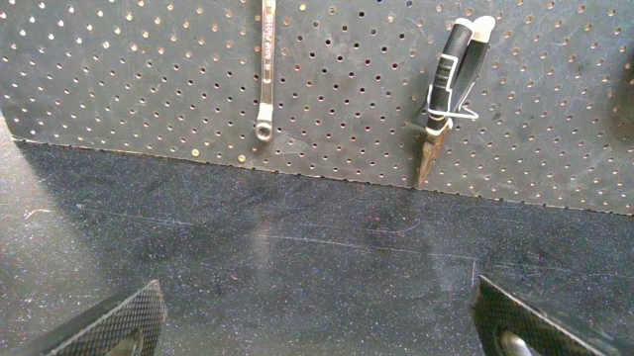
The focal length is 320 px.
Question: Distance from the surface at 108,49 to the surface at 555,115?
Answer: 436 mm or so.

Question: distance from camera to the surface at 470,201?
Answer: It's roughly 358 mm from the lens.

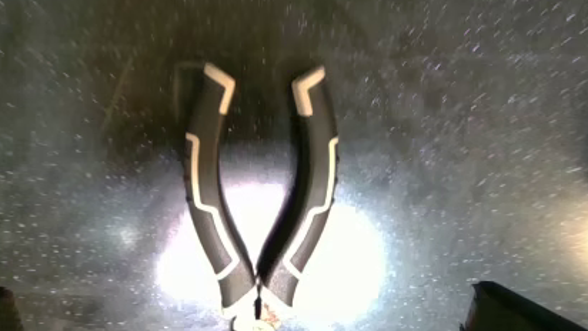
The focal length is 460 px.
Question: Distance from the surface at 20,278 to the surface at 437,60?
Answer: 189 mm or so.

Question: distance from camera to the surface at 93,311?
Answer: It's roughly 183 mm from the lens.

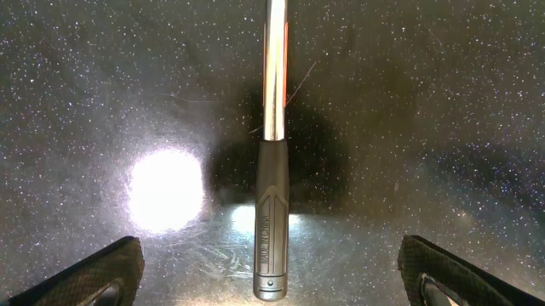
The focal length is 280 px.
Question: Distance from the surface at 449,155 to the surface at 237,57?
Answer: 116 mm or so.

Question: distance from camera to the surface at 449,155?
Answer: It's roughly 139 mm from the lens.

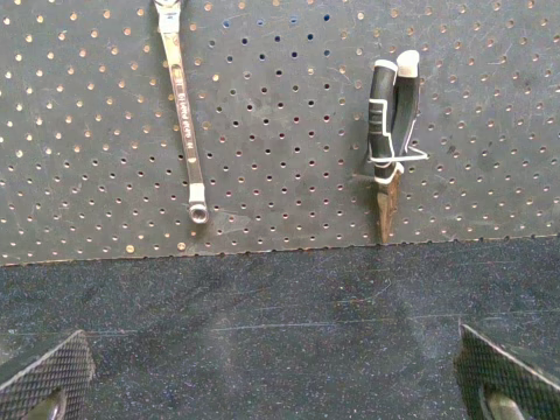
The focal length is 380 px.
Question: Distance from the surface at 82,242 to the surface at 405,203?
Answer: 317 mm or so.

Question: distance from camera to the surface at 405,203?
Answer: It's roughly 363 mm from the lens.

